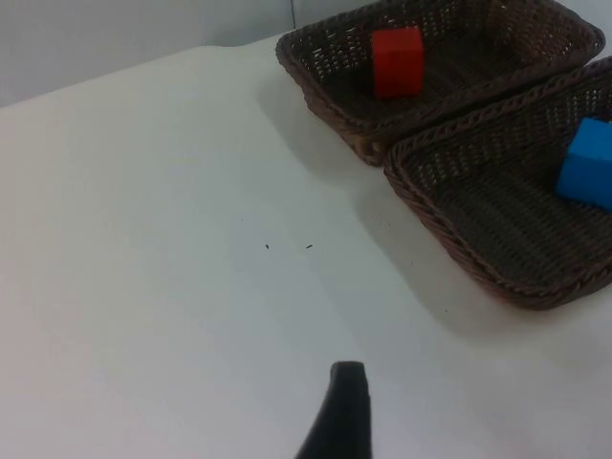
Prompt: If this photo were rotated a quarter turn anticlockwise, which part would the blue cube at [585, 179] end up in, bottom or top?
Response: Top.

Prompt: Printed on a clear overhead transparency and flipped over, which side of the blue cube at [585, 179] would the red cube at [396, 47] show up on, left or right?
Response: Right.

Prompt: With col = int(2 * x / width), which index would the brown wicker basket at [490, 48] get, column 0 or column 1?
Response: Column 1.

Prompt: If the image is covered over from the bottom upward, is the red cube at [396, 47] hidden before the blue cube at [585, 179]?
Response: No.

